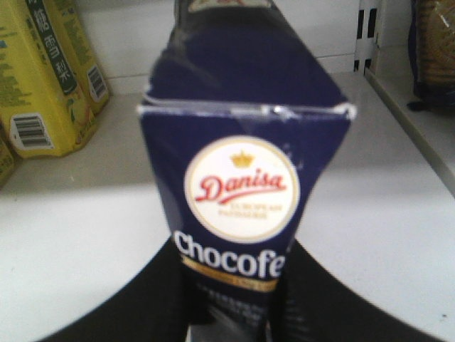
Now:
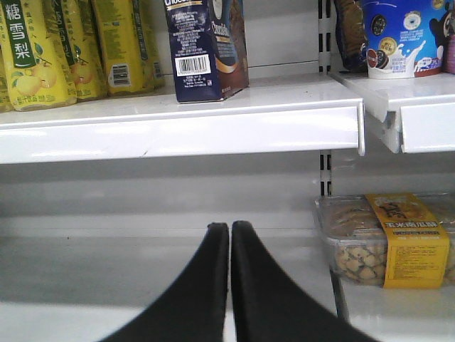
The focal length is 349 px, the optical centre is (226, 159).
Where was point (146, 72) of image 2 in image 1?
[77, 114]
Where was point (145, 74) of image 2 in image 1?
[76, 119]
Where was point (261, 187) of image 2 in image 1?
hidden
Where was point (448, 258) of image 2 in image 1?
out of view
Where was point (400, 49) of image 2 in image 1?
out of view
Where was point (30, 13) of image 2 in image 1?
out of view
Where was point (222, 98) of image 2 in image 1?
out of view
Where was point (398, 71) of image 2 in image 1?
out of view
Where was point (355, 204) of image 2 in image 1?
hidden
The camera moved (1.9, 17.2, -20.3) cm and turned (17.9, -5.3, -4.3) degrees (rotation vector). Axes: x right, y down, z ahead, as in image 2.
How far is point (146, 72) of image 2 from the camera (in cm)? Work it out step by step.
Same point in image 1: (77, 114)
Lens distortion: small
With the camera's turn undone = (77, 114) rotated by (-17.9, 5.3, 4.3) degrees = (113, 214)
Parallax in y = 214 − 72 = 142 px
Pixels from centre = 214 − 159 = 55 px
Depth = (focal length × move down − pixels from centre × move ahead) / parallax = (349 × 17.2 − 55 × (-20.3)) / 142 = (6002.8 − (-1116.5)) / 142 = 7119.3 / 142 = 50.1 cm
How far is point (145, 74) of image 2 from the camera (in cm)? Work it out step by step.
Same point in image 1: (76, 119)
Lens distortion: small
With the camera's turn undone = (76, 119) rotated by (-17.9, 5.3, 4.3) degrees = (111, 219)
Parallax in y = 219 − 74 = 145 px
Pixels from centre = 219 − 159 = 60 px
Depth = (focal length × move down − pixels from centre × move ahead) / parallax = (349 × 17.2 − 60 × (-20.3)) / 145 = (6002.8 − (-1218)) / 145 = 7220.8 / 145 = 49.8 cm
